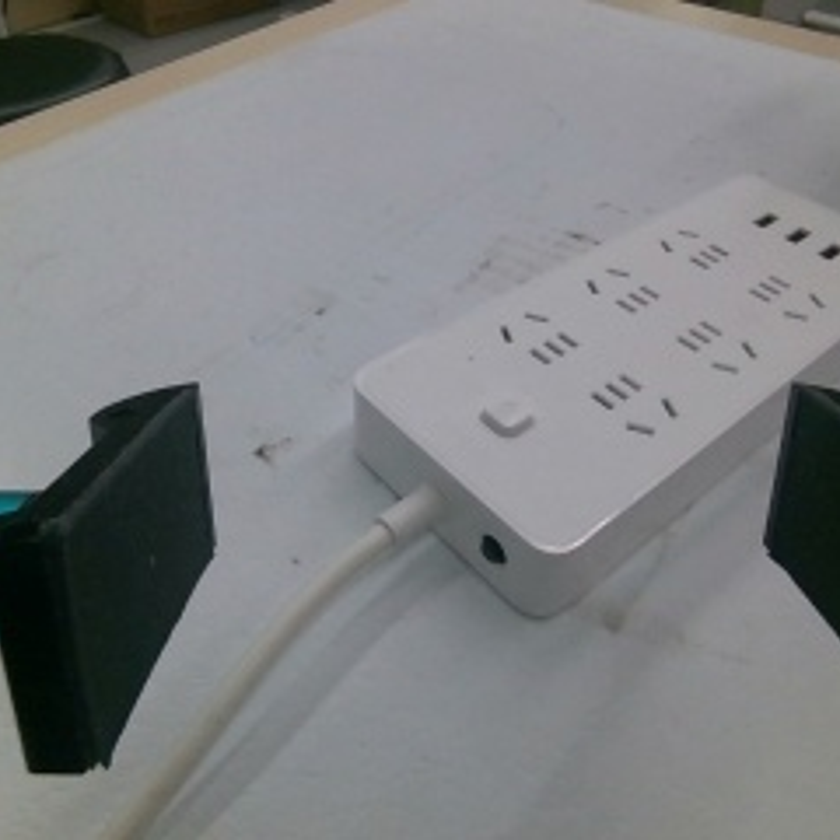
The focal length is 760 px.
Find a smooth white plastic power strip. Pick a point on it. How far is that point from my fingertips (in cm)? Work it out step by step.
Where the fingertips would meet: at (488, 470), depth ≈ 11.4 cm
Smooth white plastic power strip: at (586, 400), depth ≈ 22.5 cm
Forward = object depth − fingertip depth = 22.5 − 11.4 = 11.1 cm
Right of the fingertips ≈ 3.8 cm
Down from the fingertips ≈ -1.3 cm
Straight-line distance = √(forward² + right² + down²) = √(11.1² + 3.8² + (-1.3)²) = 11.8 cm
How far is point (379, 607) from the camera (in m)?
0.208
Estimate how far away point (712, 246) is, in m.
0.286
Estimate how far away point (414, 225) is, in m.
0.347
